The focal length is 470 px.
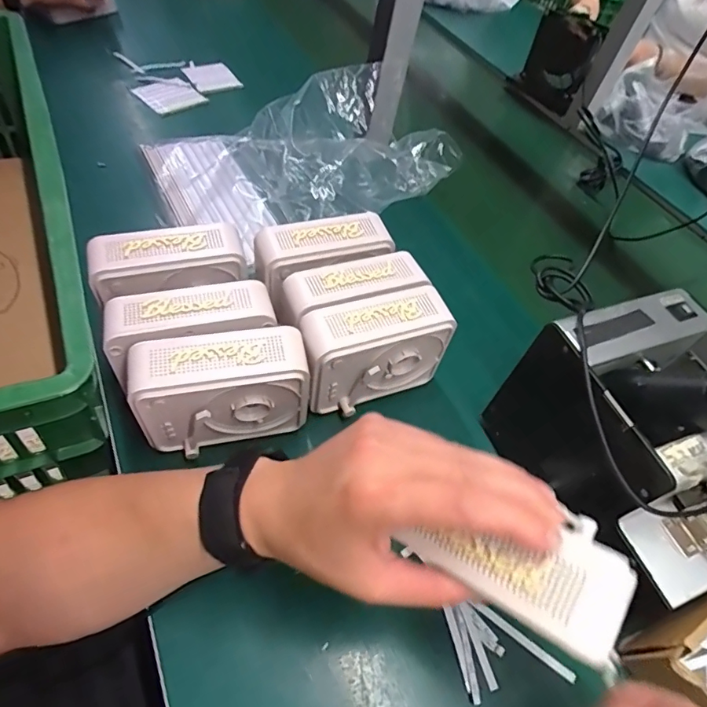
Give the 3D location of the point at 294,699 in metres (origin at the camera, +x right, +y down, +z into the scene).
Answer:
(-0.038, 0.224, 0.307)

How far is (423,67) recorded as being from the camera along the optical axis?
49.95 inches

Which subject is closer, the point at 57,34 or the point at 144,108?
the point at 144,108

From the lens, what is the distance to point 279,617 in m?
0.33

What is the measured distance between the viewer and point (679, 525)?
0.32 meters

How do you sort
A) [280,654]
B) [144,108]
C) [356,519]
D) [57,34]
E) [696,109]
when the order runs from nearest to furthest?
[356,519] < [280,654] < [144,108] < [57,34] < [696,109]

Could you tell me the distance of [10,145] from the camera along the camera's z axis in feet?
2.53

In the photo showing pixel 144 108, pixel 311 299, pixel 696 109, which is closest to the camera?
pixel 311 299

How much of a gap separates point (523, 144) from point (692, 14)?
1.890 feet

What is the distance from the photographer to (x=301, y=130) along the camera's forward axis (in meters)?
0.57

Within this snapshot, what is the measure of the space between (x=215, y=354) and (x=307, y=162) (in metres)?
0.26

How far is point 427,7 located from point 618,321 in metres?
1.11

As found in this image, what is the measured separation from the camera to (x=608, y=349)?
314 millimetres

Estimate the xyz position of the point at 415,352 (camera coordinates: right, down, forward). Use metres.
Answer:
(0.052, -0.001, 0.399)

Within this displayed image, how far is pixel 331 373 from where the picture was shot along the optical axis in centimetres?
37.9

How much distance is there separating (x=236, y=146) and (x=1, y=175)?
40.2 cm

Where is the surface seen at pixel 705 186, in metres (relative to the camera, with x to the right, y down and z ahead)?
(0.583, -0.276, 0.786)

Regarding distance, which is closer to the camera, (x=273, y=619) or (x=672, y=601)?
(x=672, y=601)

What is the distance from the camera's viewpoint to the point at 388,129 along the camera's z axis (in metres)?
0.67

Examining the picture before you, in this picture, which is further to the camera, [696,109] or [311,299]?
[696,109]

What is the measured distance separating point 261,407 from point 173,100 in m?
0.60

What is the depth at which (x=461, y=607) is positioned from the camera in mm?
344

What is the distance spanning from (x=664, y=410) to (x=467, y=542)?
0.16 m
